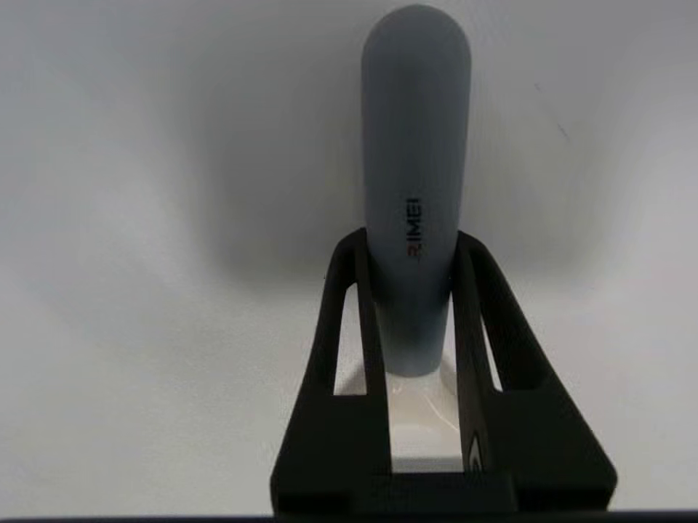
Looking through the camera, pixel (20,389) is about 5.6 in away.
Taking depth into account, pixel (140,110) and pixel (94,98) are 0.4 in apart.
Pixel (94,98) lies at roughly 4.6 in from the camera.
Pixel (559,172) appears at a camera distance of 4.7 in.
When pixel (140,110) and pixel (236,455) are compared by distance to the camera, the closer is pixel (140,110).
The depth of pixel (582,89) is 4.5 in.
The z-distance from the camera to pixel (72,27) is 4.4 in.
